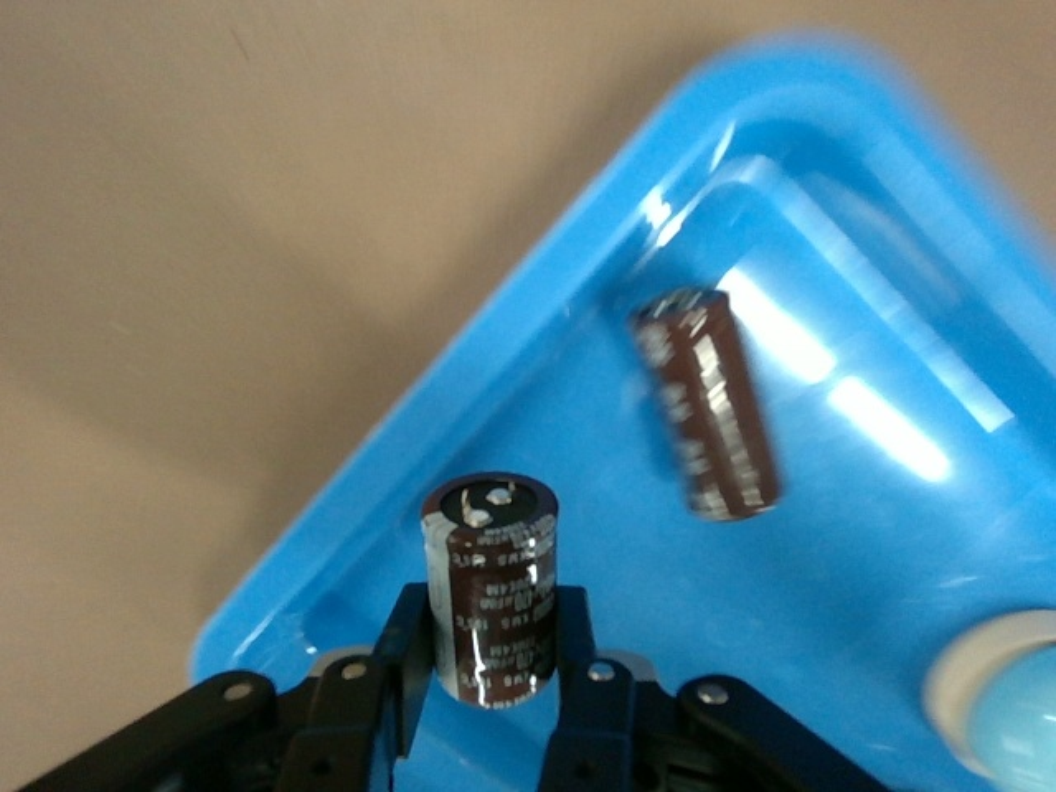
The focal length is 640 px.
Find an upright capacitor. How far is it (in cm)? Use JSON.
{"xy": [490, 589], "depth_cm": 13.1}
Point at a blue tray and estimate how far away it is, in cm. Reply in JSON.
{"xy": [494, 353], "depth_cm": 16.2}
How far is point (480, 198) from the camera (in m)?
0.18
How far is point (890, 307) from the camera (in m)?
0.18
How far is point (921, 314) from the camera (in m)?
0.18
